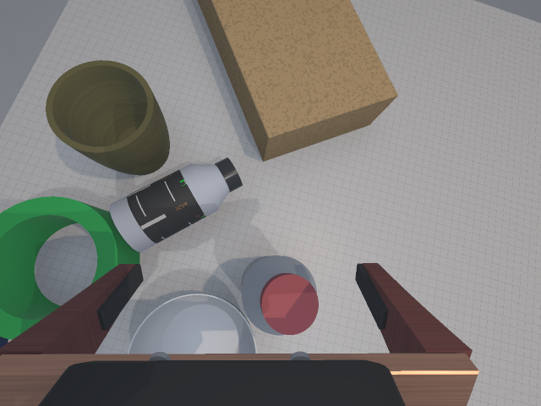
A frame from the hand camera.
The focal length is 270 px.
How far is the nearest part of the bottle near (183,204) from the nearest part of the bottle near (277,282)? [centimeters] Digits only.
5.7
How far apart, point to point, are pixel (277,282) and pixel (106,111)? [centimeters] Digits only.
22.0
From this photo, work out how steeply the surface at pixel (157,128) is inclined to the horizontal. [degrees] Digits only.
89
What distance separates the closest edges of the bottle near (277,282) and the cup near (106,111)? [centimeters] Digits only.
12.2
